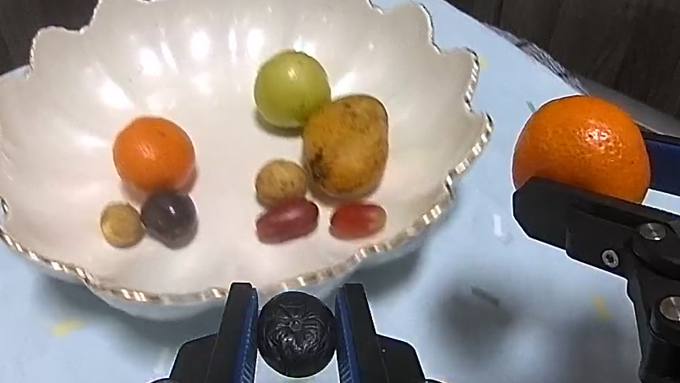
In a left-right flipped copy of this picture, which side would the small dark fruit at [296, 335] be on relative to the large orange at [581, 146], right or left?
right
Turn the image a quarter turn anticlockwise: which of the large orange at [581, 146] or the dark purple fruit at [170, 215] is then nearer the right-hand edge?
the dark purple fruit
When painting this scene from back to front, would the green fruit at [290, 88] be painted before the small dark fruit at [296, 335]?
yes
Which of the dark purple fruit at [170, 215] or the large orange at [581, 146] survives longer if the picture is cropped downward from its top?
the dark purple fruit
